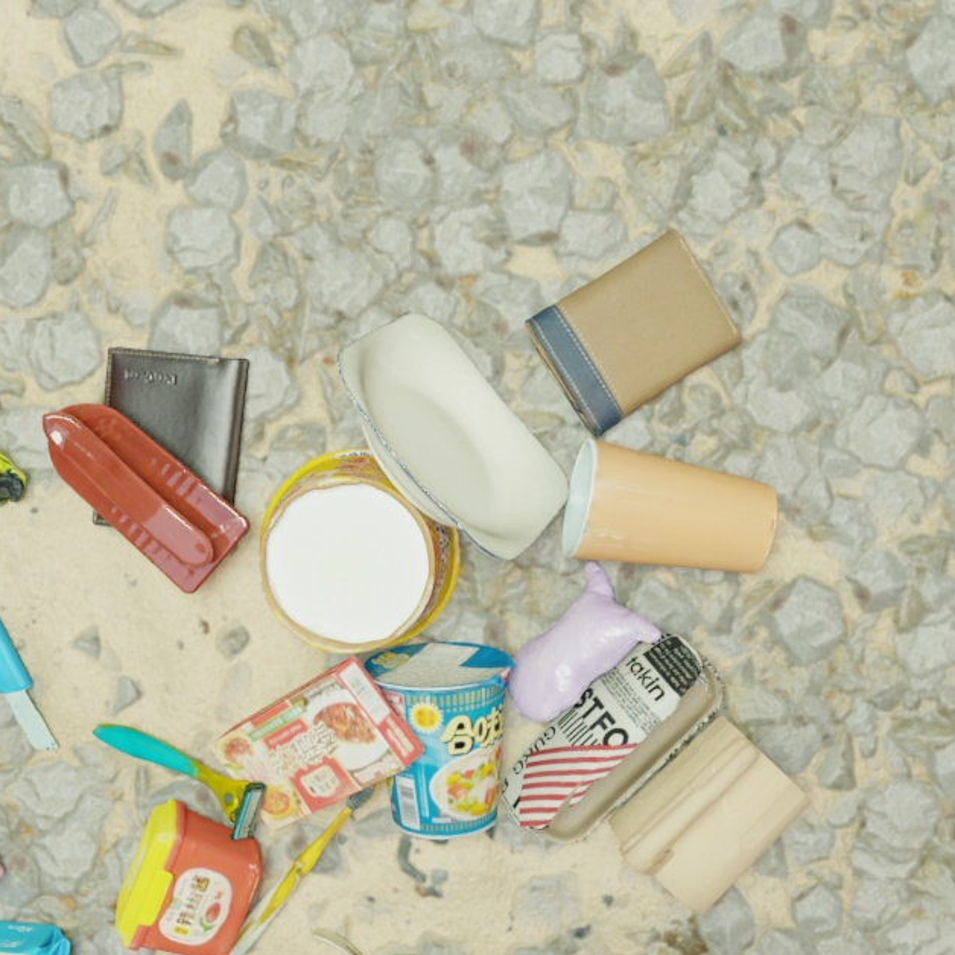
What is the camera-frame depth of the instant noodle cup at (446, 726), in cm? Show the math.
Edges: (437, 641), (437, 840)
Real span across the view ≈ 13.0 cm
Span in pixels = 840 − 641 = 199 px
Focal length ≈ 1400 px
Distance = focal length × real span / span in pixels = 1400 × 13.0 / 199 = 91.5 cm
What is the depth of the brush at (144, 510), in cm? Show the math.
Edges: (46, 414), (217, 566)
Real span across the view ≈ 14.8 cm
Span in pixels = √((217 − 46)² + (566 − 414)²) = 229 px
Distance = focal length × real span / span in pixels = 1400 × 14.8 / 229 = 90.5 cm
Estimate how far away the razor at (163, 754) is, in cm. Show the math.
Edges: (93, 733), (261, 806)
Real span across the view ≈ 12.5 cm
Span in pixels = √((261 − 93)² + (806 − 733)²) = 183 px
Distance = focal length × real span / span in pixels = 1400 × 12.5 / 183 = 95.6 cm
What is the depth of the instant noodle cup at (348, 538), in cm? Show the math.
Edges: (360, 449), (360, 653)
Real span across the view ≈ 13.1 cm
Span in pixels = 653 − 449 = 204 px
Distance = focal length × real span / span in pixels = 1400 × 13.1 / 204 = 89.9 cm
